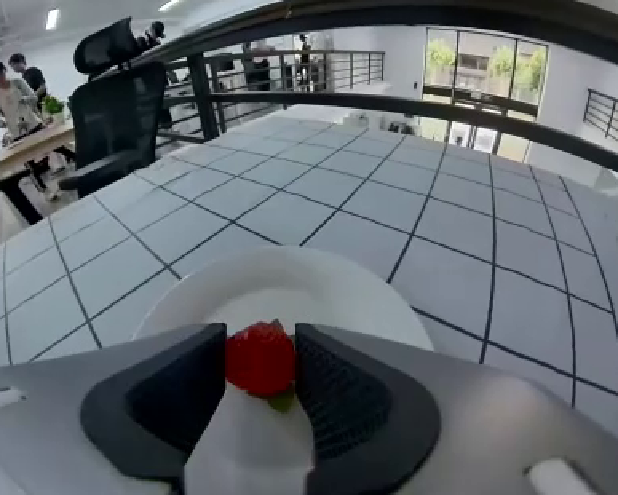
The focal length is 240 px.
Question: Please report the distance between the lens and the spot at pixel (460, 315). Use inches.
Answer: about 5.6 inches

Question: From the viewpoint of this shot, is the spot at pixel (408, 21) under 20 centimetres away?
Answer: nope

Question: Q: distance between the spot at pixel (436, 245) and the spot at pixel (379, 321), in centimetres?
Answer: about 9.0 centimetres

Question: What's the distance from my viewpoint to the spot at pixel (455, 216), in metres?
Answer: about 0.212 metres

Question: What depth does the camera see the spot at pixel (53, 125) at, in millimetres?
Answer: about 1048 millimetres

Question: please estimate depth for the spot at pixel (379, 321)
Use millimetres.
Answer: about 133 millimetres

